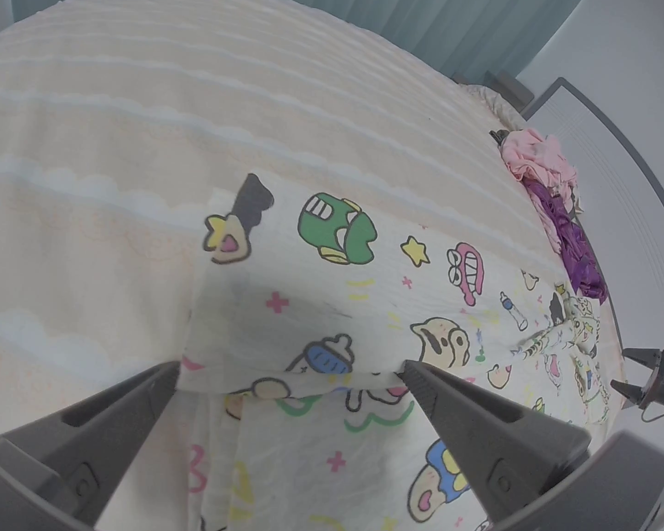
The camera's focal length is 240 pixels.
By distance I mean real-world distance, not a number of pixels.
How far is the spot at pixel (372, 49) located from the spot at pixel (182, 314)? ~72.0 centimeters.
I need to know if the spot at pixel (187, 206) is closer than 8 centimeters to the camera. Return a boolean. False
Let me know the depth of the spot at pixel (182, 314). ~8.6 centimeters.
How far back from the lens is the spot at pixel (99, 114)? ~9.6 centimeters.
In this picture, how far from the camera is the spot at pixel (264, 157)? ~14.4 centimeters.
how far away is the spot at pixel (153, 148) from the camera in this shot ~10.8 centimeters.
